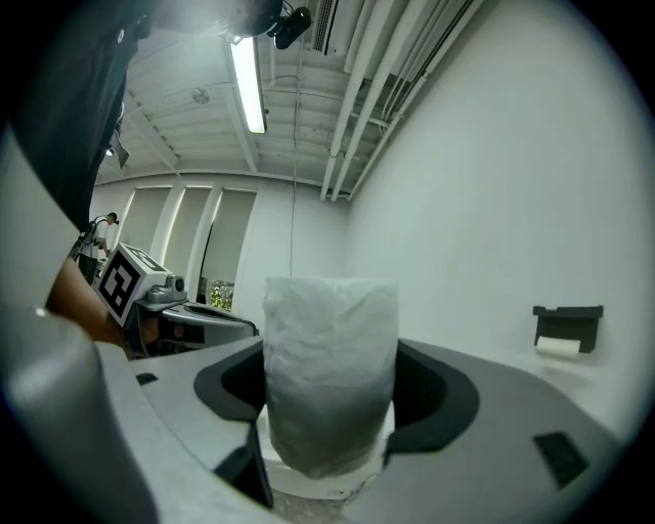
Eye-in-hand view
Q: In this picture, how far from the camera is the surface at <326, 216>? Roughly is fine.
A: 2.4 meters
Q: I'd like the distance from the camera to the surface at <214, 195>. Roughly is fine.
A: 2.1 meters
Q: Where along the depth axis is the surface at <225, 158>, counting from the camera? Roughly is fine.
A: 1.9 meters
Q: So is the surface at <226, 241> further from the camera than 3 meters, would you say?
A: Nope
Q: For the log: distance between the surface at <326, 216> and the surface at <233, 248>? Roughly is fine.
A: 1.5 meters
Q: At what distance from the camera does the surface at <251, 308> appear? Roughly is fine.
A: 2.0 meters
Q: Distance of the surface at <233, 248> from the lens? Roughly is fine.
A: 2.1 meters
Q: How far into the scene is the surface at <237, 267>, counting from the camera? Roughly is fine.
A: 2.0 meters
